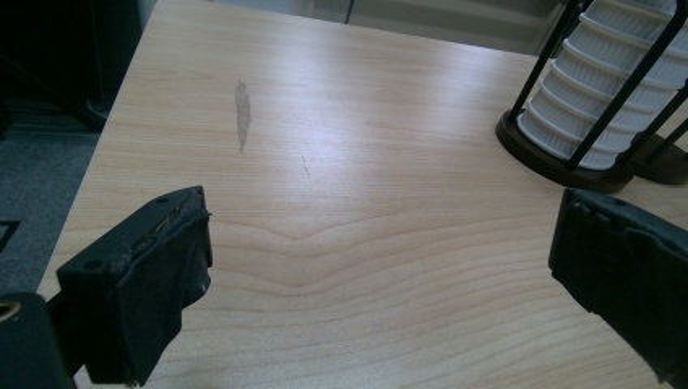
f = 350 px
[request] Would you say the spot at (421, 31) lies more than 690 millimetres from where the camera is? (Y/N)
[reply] Y
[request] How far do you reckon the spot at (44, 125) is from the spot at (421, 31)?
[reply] about 1499 millimetres
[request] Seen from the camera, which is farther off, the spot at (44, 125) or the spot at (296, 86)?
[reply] the spot at (44, 125)
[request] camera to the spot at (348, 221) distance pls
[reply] about 176 millimetres
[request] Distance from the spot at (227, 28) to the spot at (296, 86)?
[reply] about 128 millimetres
